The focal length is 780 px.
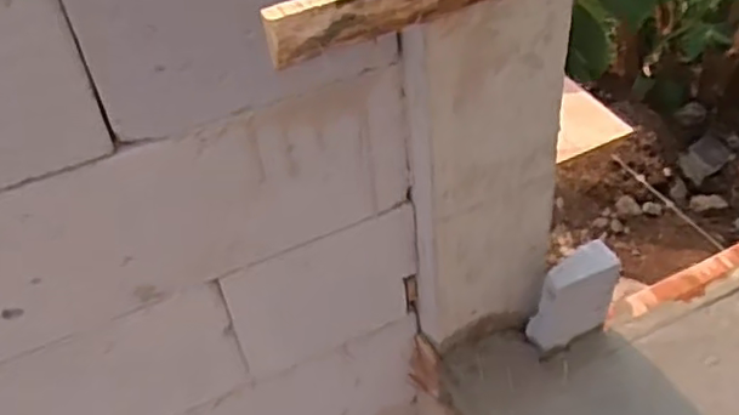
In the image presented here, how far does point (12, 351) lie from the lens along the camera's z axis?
82.1 cm

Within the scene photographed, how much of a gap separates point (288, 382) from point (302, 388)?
0.090ft

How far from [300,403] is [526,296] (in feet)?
1.123

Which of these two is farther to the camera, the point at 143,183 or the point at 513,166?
the point at 513,166

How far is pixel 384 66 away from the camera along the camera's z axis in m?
0.791

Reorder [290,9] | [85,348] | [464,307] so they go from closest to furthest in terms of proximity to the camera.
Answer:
[290,9], [85,348], [464,307]

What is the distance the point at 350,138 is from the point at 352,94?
0.058 meters

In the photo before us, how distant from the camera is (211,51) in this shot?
0.710m

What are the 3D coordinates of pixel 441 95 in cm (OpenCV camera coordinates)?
(7.2, -11.3, 78.1)

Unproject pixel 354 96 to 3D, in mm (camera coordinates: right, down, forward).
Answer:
(-15, -113, 792)

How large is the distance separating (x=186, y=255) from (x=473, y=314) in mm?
400

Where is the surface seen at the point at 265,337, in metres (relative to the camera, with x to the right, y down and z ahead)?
(-0.127, 0.159, 0.966)

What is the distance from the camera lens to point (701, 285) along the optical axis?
1.165 m

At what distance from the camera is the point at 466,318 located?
40.67 inches

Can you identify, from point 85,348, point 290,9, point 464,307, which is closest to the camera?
point 290,9

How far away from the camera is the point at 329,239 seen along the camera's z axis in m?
0.906

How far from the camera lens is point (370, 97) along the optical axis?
2.654ft

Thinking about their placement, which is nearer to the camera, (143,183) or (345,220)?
(143,183)

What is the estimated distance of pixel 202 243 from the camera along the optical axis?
84.3cm

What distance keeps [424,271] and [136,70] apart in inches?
18.94

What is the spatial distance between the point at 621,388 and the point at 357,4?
650mm

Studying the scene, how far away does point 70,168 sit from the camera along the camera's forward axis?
718 mm

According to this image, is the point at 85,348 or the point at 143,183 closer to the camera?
the point at 143,183
